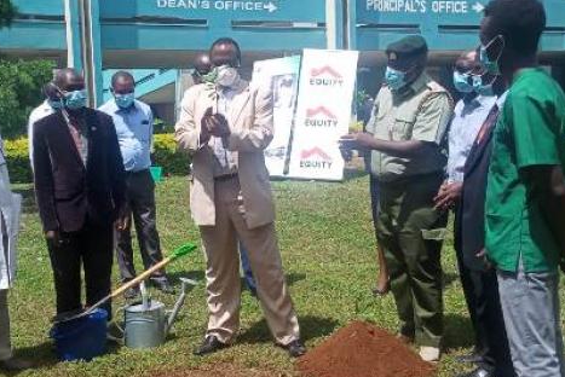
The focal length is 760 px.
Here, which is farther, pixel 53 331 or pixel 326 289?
pixel 326 289

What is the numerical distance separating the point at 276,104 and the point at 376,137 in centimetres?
683

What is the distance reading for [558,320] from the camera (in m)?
3.26

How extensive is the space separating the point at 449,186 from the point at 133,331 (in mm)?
2333

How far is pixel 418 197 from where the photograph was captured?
4875mm

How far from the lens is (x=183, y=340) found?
538cm

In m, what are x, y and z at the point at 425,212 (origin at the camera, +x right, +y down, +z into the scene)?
(0.90, 0.15, 4.86)

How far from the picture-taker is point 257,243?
16.1 ft

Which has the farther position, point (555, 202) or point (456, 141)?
point (456, 141)

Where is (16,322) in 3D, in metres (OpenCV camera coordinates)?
(-2.14, 1.08, 6.00)

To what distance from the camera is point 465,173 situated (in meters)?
4.23

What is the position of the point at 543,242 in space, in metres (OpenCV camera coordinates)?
(1.04, 0.22, 3.10)

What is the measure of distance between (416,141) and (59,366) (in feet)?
8.82

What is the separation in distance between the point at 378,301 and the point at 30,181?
11.5 meters

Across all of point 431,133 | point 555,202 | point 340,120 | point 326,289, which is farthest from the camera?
point 340,120

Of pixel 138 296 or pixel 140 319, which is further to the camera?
pixel 138 296

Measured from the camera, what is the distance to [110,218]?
5305 millimetres

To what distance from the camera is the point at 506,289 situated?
3.21 metres

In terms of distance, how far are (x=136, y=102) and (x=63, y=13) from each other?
1179cm

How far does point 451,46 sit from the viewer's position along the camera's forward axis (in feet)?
76.9

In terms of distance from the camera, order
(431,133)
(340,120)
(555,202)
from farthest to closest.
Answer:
(340,120) > (431,133) > (555,202)

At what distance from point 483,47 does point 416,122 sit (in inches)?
60.2

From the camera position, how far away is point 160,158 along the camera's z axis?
1655cm
